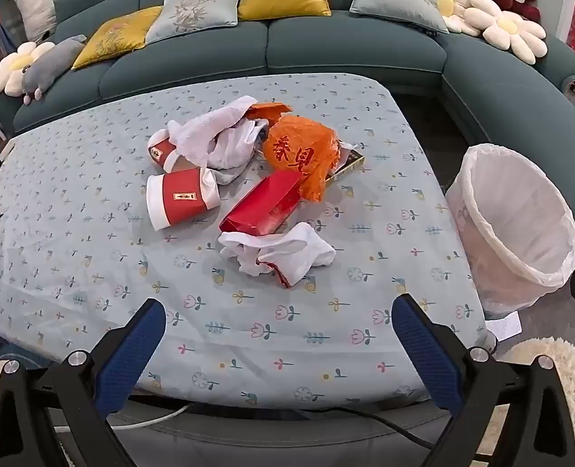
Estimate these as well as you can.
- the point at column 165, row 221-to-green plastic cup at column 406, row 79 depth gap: green plastic cup not found
- distance from camera to the bin: 16.1 inches
- Distance (the red box at column 264, row 204, the point at column 357, row 0): 45.0 inches
- measured distance the point at column 172, row 202 to the point at column 390, row 61: 36.1 inches
- measured depth of the point at column 274, row 140: 13.4 inches
- depth to the teal sofa at column 275, row 45: 31.7 inches
